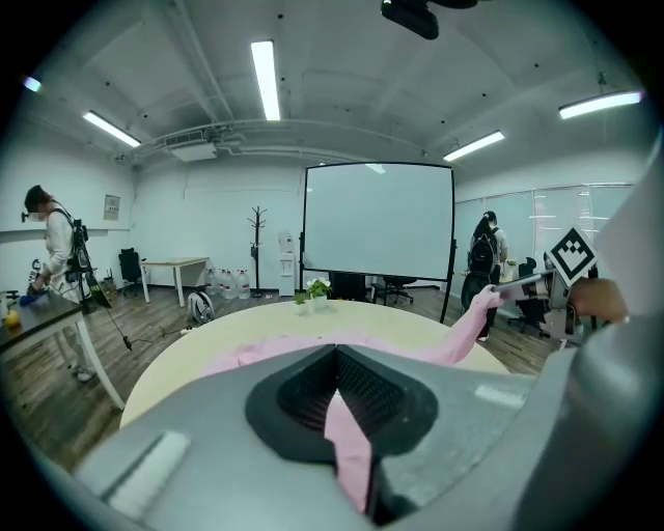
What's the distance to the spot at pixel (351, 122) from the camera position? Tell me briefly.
The spot at pixel (351, 122) sits about 255 centimetres away.

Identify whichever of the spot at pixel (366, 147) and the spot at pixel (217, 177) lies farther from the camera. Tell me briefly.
The spot at pixel (366, 147) lies farther out.

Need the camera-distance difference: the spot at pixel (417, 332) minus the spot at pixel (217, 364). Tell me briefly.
It's 22 centimetres deeper.

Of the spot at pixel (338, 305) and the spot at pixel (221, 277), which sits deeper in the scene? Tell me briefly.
The spot at pixel (221, 277) sits farther back.

